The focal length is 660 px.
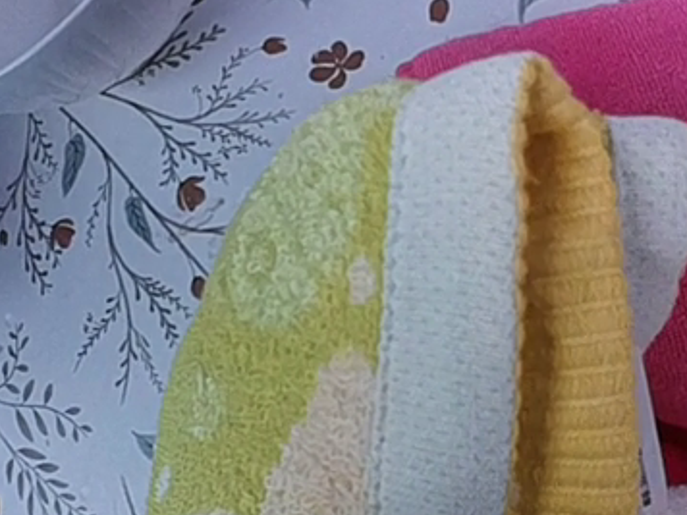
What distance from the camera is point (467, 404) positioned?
0.081 m

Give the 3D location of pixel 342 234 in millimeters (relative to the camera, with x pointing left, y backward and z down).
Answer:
(0, -98, -3)

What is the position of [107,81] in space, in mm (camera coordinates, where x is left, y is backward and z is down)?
(71, -188, -55)

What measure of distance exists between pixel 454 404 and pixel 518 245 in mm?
22

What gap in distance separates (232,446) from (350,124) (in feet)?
0.192

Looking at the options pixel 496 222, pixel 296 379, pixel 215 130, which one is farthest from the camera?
pixel 215 130

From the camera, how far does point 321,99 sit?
0.648 ft

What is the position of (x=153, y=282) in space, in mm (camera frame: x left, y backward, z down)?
(60, -201, 7)

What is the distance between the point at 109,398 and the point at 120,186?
0.071 metres

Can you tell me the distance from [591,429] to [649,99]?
8.3 centimetres

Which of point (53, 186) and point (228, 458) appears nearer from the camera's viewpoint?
point (228, 458)

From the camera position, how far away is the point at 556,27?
0.150 metres

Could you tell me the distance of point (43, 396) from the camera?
0.205 metres

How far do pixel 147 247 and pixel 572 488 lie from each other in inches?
6.22

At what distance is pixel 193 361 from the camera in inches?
5.15

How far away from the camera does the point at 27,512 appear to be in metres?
0.198

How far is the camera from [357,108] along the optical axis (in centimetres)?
10.1

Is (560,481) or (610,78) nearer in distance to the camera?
(560,481)

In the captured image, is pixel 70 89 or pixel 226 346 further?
pixel 70 89

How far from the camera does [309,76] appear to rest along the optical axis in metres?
0.201

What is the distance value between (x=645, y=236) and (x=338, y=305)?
48mm

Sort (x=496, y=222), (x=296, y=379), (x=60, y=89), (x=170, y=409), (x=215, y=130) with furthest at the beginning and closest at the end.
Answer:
(x=215, y=130) > (x=60, y=89) > (x=170, y=409) > (x=296, y=379) > (x=496, y=222)

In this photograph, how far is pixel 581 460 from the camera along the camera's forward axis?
83mm
